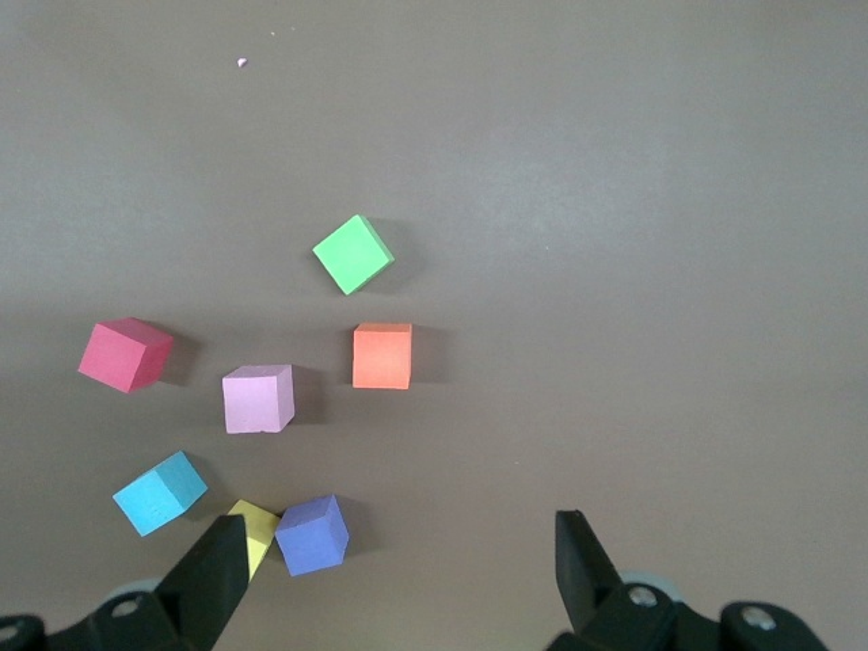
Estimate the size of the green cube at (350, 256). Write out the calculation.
True size: about 6.2 cm
Opposite edges: (329, 272), (377, 236)
Apparent size = sqrt((377 - 329)^2 + (272 - 236)^2) = 60 px
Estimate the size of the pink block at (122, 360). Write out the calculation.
True size: about 7.9 cm
Opposite edges: (112, 385), (140, 321)
Apparent size = sqrt((140 - 112)^2 + (385 - 321)^2) = 70 px
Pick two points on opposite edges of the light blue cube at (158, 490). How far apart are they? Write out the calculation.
True size: about 6.1 cm
Opposite edges: (146, 472), (176, 516)
Apparent size = sqrt((176 - 146)^2 + (516 - 472)^2) = 53 px
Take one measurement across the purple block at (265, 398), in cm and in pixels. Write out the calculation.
True size: about 7.4 cm
Opposite edges: (225, 401), (294, 397)
Apparent size = sqrt((294 - 225)^2 + (401 - 397)^2) = 69 px
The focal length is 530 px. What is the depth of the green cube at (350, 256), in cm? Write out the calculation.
Depth = focal length * true size / apparent size = 530 * 6.2 / 60 = 54.8 cm
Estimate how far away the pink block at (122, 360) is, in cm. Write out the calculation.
Depth = focal length * true size / apparent size = 530 * 7.9 / 70 = 59.8 cm
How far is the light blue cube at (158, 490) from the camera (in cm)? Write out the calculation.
Depth = focal length * true size / apparent size = 530 * 6.1 / 53 = 61.0 cm
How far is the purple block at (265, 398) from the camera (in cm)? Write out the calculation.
Depth = focal length * true size / apparent size = 530 * 7.4 / 69 = 56.8 cm
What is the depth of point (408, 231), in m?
0.595
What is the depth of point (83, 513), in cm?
65.4
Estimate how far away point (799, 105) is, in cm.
56.6
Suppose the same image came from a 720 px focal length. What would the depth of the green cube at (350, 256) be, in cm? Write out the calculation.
Depth = focal length * true size / apparent size = 720 * 6.2 / 60 = 74.4 cm
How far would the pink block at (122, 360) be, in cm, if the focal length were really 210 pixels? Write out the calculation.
Depth = focal length * true size / apparent size = 210 * 7.9 / 70 = 23.7 cm
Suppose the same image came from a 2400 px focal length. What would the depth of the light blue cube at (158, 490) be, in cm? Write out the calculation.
Depth = focal length * true size / apparent size = 2400 * 6.1 / 53 = 276.2 cm
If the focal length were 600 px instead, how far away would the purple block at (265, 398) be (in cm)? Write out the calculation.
Depth = focal length * true size / apparent size = 600 * 7.4 / 69 = 64.3 cm
